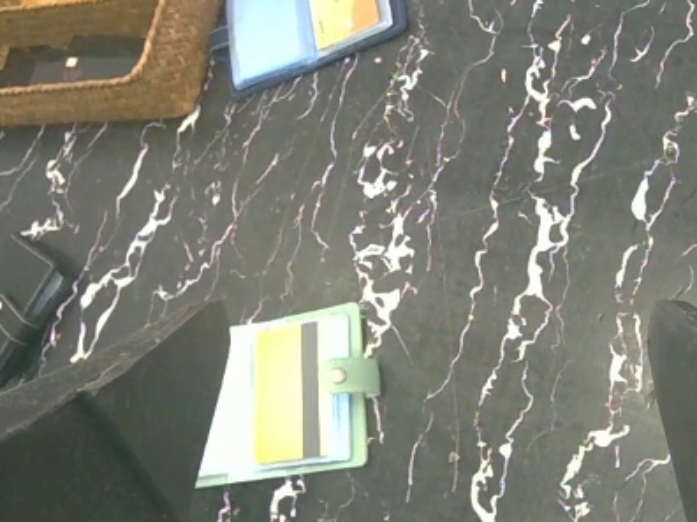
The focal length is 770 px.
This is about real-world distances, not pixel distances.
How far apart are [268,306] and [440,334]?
5.24 inches

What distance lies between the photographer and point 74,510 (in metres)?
0.09

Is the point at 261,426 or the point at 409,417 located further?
the point at 261,426

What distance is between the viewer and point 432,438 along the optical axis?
46.2 cm

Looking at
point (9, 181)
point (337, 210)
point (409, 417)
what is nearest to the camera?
point (409, 417)

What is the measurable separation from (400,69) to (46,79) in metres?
0.36

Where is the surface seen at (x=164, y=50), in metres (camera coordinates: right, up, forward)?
(-0.139, 0.163, 0.600)

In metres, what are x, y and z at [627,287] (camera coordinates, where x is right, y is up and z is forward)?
(0.163, -0.016, 0.429)

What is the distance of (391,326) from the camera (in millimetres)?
496

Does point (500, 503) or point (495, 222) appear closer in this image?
point (500, 503)

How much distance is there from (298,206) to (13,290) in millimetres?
252

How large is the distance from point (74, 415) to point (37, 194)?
653mm

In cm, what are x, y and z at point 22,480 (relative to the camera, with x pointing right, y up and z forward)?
(-3.3, -2.2, 8.3)

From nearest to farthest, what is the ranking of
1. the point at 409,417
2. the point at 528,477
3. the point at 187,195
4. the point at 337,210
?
the point at 528,477 < the point at 409,417 < the point at 337,210 < the point at 187,195

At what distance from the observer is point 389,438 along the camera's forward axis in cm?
47.5

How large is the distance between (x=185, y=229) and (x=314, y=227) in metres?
0.12

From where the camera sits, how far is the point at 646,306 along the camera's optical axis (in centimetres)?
42.0

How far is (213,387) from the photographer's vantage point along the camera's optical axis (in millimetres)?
147

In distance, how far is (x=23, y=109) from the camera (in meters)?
0.69

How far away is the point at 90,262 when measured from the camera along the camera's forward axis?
0.64 meters

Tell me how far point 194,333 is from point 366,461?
0.36 metres

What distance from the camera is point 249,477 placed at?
0.51m

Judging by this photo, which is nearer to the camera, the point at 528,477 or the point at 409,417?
the point at 528,477
